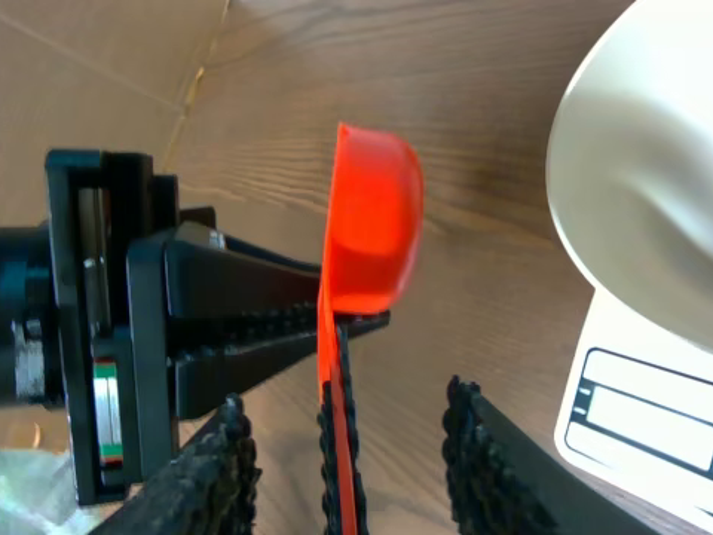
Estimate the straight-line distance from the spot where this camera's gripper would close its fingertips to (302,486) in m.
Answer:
0.331

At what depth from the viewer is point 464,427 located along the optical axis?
0.269ft

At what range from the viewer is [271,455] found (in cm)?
42.5

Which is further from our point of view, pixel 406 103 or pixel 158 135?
pixel 158 135

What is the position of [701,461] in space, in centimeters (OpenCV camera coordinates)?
(15.2, 8.5, 21.8)

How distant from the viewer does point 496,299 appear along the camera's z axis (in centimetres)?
32.3

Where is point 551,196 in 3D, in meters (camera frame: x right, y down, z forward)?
(0.082, -0.030, 0.206)

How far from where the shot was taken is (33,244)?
12.9 cm

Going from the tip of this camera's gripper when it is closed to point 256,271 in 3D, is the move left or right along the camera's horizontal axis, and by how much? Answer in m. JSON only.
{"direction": "left", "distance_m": 0.024}

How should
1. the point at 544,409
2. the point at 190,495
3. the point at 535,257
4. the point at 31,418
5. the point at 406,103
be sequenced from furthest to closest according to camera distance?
1. the point at 31,418
2. the point at 406,103
3. the point at 535,257
4. the point at 544,409
5. the point at 190,495

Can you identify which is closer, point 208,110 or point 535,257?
point 535,257

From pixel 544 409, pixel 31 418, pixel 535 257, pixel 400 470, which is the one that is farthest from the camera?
pixel 31 418

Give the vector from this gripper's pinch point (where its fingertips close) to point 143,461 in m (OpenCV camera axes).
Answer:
(-0.054, 0.019, 0.035)

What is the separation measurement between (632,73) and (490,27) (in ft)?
0.672

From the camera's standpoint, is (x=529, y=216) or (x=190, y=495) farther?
(x=529, y=216)

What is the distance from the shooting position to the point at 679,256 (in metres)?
0.223

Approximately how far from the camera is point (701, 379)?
0.223 meters

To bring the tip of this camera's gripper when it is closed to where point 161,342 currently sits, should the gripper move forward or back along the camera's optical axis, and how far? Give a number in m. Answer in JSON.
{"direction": "forward", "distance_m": 0.031}

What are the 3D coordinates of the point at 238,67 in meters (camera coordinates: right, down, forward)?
(-0.175, -0.295, 0.701)

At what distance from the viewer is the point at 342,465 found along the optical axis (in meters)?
0.091

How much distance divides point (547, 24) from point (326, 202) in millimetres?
241

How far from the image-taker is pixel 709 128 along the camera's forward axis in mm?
226

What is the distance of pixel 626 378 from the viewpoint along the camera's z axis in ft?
0.800

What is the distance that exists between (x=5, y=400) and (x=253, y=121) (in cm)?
54.8

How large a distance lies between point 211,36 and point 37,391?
31.51 inches

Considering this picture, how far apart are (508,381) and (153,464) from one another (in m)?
0.228

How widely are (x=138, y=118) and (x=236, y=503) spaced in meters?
0.781
